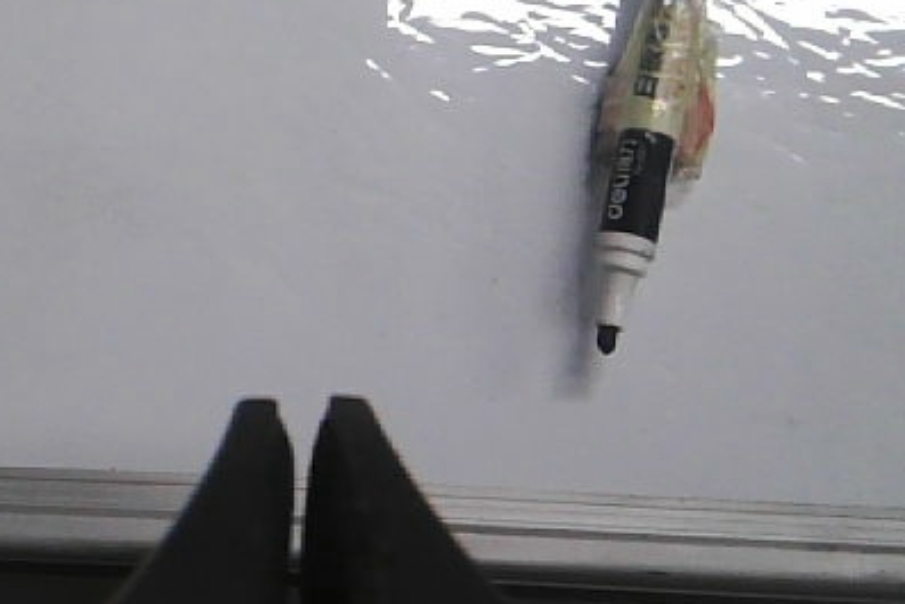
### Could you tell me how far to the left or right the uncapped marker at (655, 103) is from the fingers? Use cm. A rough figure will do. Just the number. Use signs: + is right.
+9

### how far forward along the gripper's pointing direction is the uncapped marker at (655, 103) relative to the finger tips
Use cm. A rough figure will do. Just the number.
18

